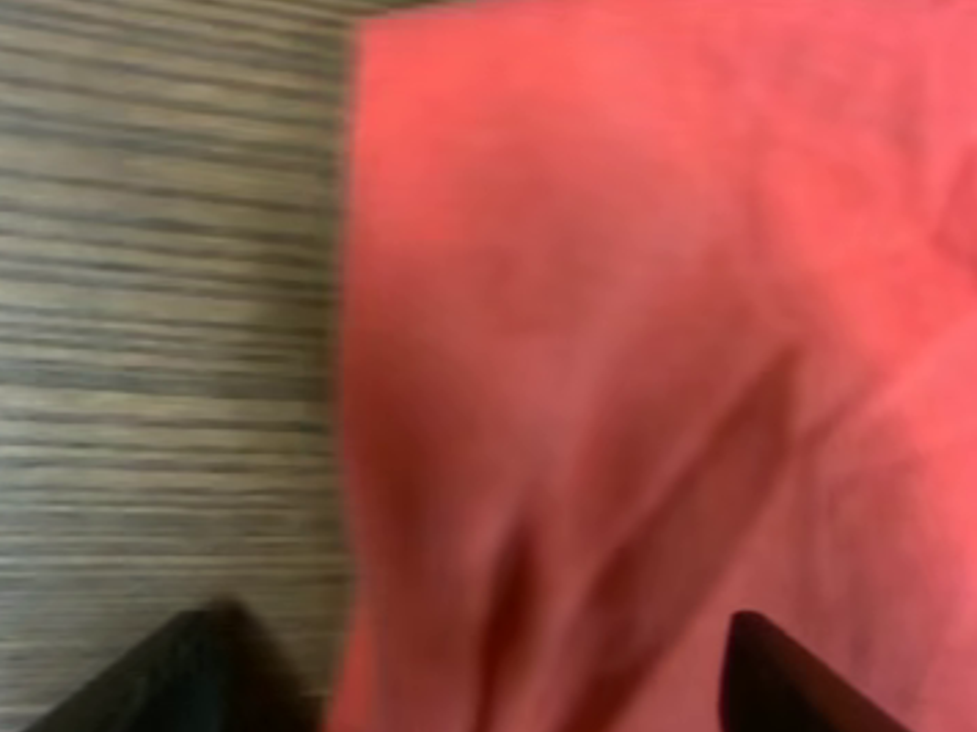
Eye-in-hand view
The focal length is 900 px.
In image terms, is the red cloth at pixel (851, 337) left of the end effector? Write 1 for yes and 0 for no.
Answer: 0
